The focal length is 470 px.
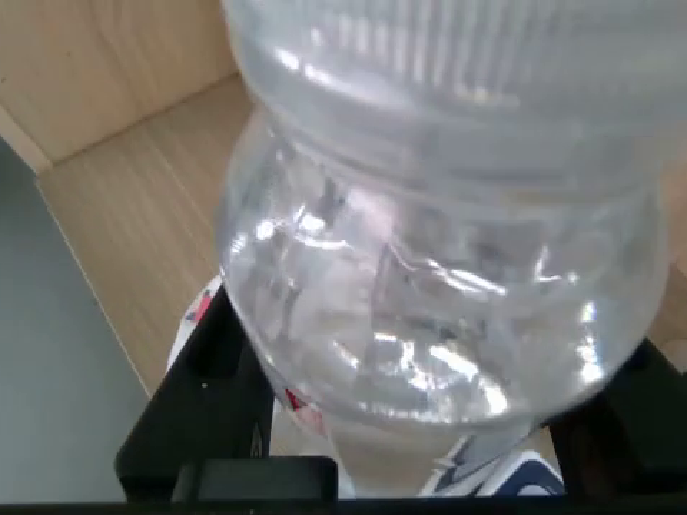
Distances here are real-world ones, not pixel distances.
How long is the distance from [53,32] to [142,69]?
0.311 ft

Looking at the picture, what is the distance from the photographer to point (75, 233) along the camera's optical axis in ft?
1.666

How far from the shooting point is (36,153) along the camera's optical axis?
533mm

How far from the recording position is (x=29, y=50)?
1.501ft

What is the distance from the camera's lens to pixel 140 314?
0.457 m

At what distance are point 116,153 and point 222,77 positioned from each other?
164 mm

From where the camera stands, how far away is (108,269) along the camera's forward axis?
0.484 meters

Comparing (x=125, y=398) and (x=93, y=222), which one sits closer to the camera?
(x=93, y=222)

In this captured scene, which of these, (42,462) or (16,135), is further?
(42,462)

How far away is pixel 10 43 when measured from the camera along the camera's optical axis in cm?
44.4

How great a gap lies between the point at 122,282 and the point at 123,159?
0.165 m

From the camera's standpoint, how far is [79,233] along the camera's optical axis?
508 millimetres

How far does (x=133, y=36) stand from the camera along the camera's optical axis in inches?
19.96

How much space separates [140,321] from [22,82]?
0.272 metres

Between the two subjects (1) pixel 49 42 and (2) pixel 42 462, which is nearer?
(1) pixel 49 42

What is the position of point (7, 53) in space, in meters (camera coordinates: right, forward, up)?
(-0.320, 0.448, 0.195)

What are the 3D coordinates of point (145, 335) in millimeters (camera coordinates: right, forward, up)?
(-189, 446, -75)

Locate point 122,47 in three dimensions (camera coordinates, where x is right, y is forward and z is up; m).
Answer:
(-0.240, 0.508, 0.228)

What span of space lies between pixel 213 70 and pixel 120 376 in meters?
0.859

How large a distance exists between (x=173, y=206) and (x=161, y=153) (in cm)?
8.3

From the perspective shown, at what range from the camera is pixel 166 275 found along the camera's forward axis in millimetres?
474
